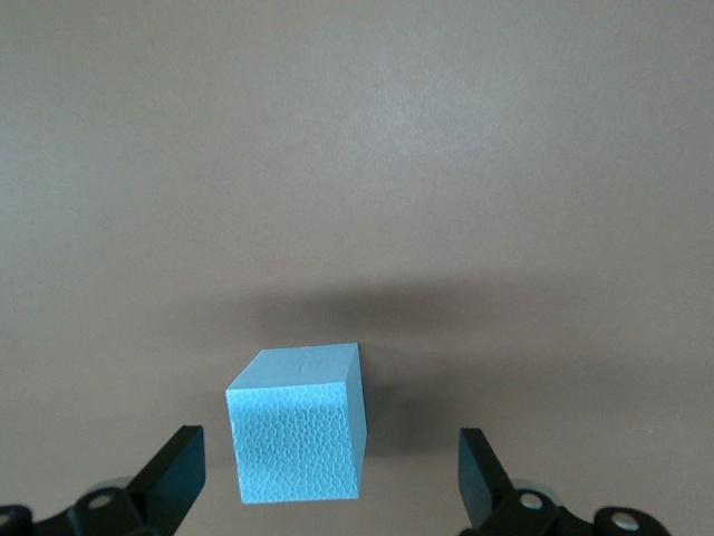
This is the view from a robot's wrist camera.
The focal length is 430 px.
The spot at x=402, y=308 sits 0.24 m from the camera.
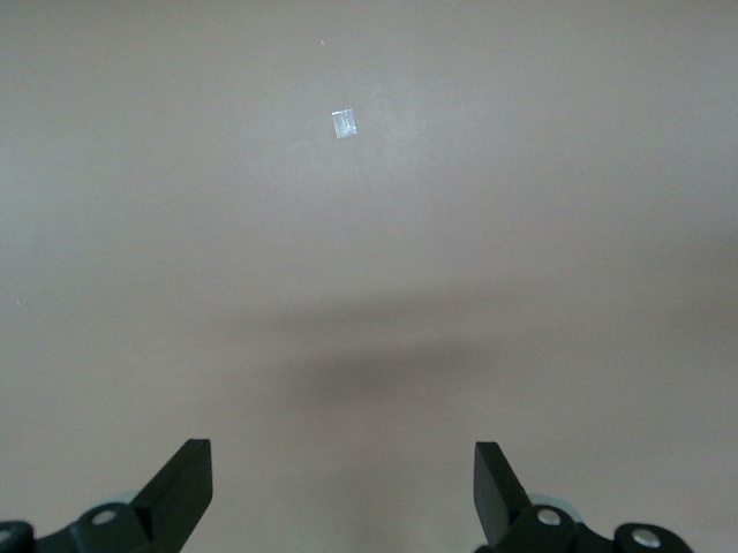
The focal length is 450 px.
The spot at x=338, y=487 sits 0.62 m from the camera.
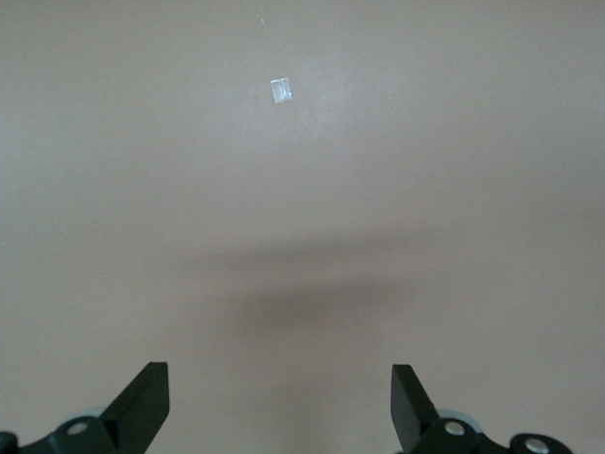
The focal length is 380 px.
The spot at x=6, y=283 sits 0.59 m from the camera.
